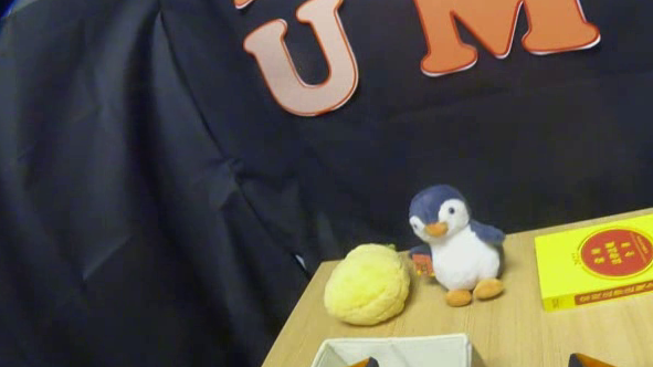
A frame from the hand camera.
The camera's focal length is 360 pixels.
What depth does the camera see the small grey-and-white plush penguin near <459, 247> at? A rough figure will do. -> 547mm
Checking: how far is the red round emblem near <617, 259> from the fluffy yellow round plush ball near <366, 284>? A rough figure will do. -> 423mm
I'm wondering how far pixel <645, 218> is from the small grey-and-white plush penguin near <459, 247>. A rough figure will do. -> 366mm
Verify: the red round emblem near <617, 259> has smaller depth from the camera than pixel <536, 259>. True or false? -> True
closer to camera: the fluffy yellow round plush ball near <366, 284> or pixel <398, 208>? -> The fluffy yellow round plush ball near <366, 284>
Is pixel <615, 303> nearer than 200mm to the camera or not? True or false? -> False
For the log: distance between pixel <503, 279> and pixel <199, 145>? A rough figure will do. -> 926mm
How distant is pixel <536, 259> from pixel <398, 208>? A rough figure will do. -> 442mm
